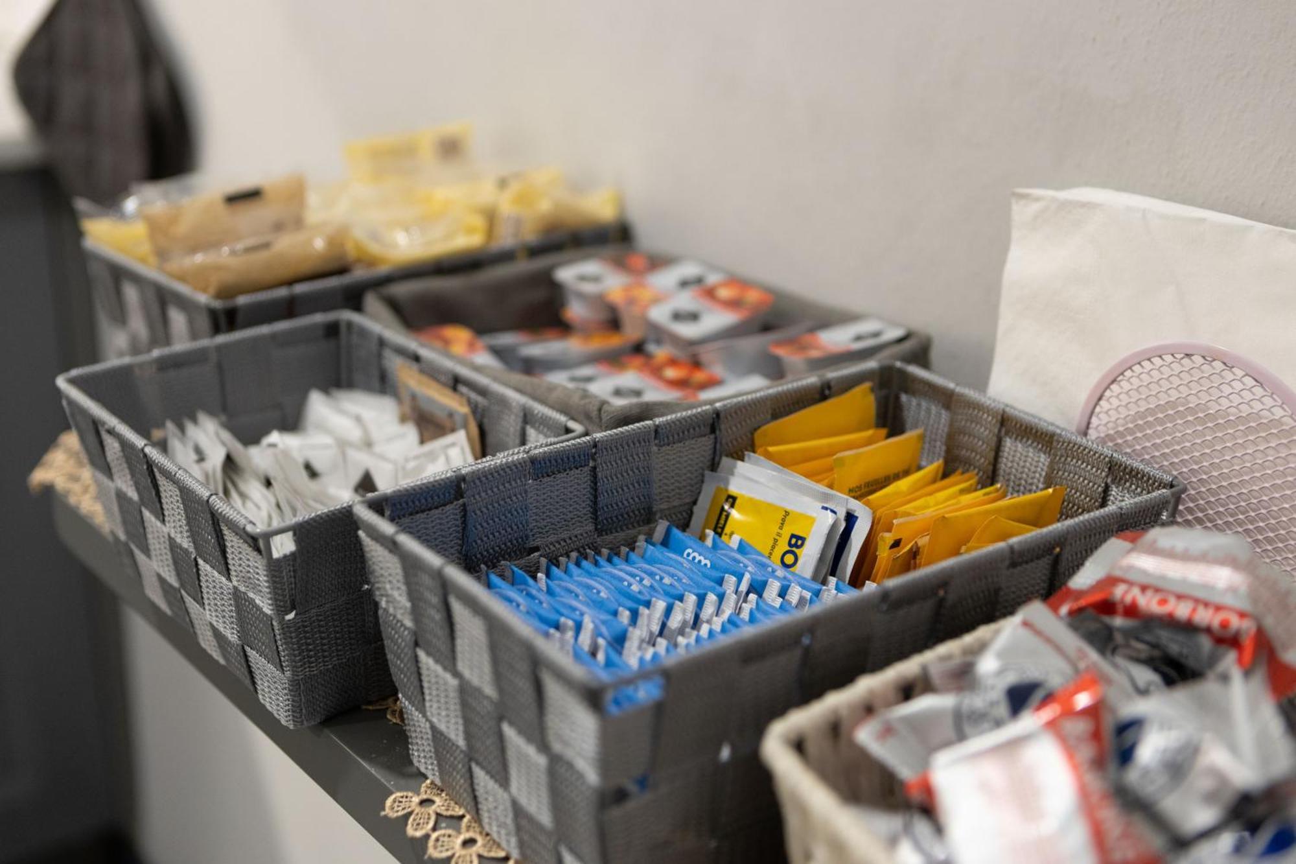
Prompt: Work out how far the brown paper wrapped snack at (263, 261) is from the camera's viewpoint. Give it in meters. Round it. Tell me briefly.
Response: Close to 1.30 meters.

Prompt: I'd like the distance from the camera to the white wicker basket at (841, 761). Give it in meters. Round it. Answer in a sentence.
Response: The depth is 0.85 meters.

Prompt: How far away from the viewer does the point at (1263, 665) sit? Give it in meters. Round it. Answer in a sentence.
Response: Its depth is about 0.84 meters.

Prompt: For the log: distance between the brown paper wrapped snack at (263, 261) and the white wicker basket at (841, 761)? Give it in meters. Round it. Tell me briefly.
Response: Just about 0.62 meters.

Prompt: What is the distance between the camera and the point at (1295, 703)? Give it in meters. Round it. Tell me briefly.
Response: Roughly 0.88 meters.

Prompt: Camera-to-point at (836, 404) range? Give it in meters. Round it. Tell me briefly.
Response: Close to 1.11 meters.

